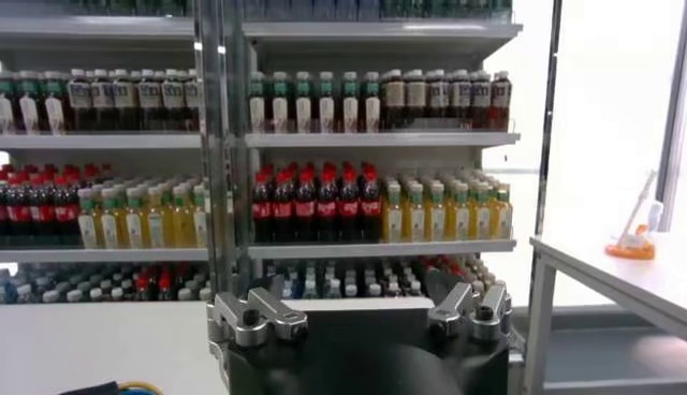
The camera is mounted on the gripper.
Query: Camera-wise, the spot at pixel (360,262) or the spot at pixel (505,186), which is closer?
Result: The closer one is the spot at pixel (505,186).
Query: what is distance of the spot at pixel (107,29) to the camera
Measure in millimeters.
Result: The depth is 1069 millimeters.
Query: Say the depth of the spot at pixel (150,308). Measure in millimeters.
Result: Close to 592 millimeters.
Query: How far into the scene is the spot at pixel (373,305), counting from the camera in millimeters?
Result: Approximately 608 millimeters.
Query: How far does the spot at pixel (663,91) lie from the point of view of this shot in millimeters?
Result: Its depth is about 1642 millimeters.
